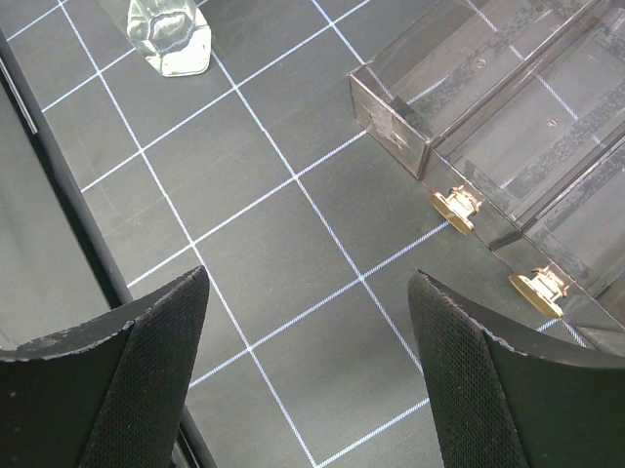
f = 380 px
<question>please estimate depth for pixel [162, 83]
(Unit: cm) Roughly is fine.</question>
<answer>37</answer>
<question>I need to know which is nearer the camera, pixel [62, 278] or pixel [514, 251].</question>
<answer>pixel [514, 251]</answer>
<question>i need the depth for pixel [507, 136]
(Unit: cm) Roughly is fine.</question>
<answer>31</answer>
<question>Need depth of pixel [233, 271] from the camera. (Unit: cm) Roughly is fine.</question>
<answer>33</answer>
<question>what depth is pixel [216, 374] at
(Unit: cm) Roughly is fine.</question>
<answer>31</answer>
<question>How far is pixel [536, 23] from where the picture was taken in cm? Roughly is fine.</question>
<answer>33</answer>
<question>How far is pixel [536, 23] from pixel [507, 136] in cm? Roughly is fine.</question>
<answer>11</answer>
